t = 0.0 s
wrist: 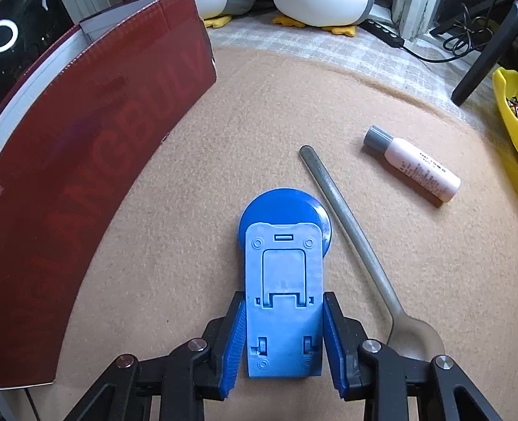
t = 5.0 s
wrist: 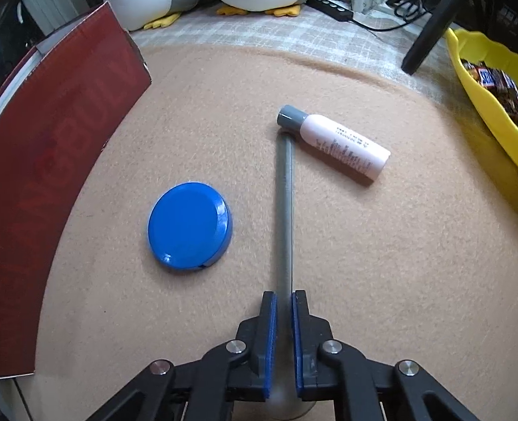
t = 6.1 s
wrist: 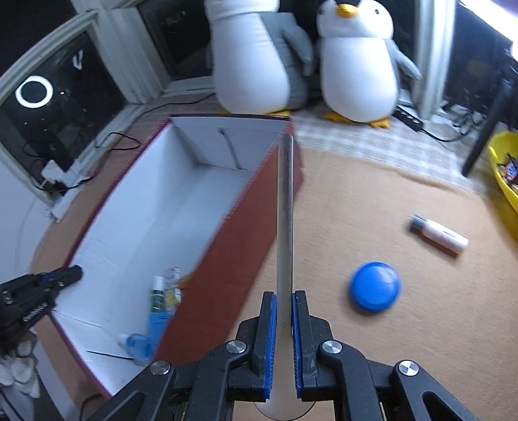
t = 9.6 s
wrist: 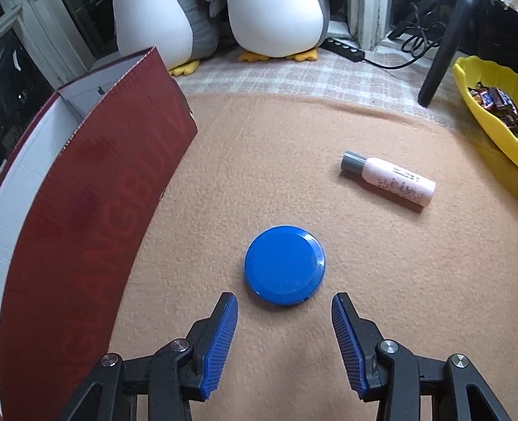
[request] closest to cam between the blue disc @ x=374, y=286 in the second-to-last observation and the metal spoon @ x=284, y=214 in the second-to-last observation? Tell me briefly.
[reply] The metal spoon sits closer.
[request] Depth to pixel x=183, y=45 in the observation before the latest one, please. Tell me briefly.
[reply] Roughly 52.5 centimetres.
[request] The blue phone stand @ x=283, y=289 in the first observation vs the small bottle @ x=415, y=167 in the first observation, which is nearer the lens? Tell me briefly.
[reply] The blue phone stand is the nearer one.
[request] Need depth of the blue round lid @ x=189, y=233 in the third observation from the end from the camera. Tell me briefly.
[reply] Roughly 12.9 centimetres.
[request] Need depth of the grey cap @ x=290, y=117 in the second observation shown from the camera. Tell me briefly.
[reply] Approximately 14.5 centimetres.
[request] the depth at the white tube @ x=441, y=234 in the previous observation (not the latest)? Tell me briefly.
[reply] Approximately 21.1 centimetres.
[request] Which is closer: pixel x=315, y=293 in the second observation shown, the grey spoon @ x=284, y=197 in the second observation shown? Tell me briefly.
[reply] Pixel x=315, y=293 in the second observation shown is the nearer one.
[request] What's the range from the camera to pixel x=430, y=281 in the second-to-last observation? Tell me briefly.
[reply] 20.3 centimetres, roughly.
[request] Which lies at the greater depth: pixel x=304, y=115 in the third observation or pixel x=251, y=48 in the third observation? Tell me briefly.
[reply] The more distant is pixel x=304, y=115 in the third observation.
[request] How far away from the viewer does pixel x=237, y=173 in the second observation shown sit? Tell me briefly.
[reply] 15.2 centimetres.
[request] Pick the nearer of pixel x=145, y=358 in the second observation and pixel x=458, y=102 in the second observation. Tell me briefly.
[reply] Pixel x=145, y=358 in the second observation is the nearer one.
